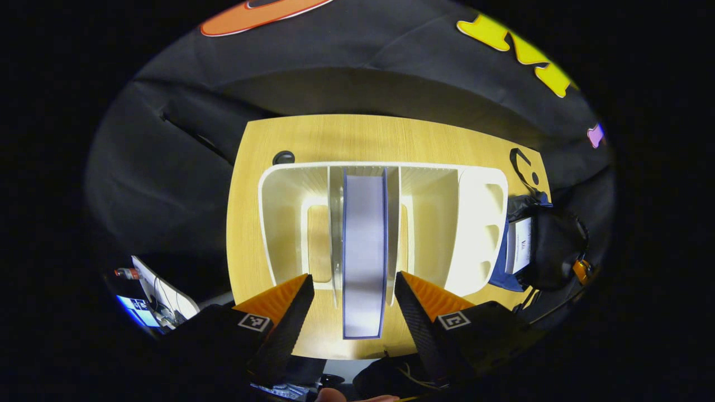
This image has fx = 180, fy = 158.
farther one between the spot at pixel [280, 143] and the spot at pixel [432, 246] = spot at pixel [280, 143]
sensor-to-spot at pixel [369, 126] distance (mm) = 384
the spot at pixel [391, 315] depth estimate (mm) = 307
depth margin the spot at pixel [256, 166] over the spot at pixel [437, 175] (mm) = 127
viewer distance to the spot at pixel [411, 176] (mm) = 215
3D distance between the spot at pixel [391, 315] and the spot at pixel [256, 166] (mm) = 476
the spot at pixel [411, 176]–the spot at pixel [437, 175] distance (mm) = 37
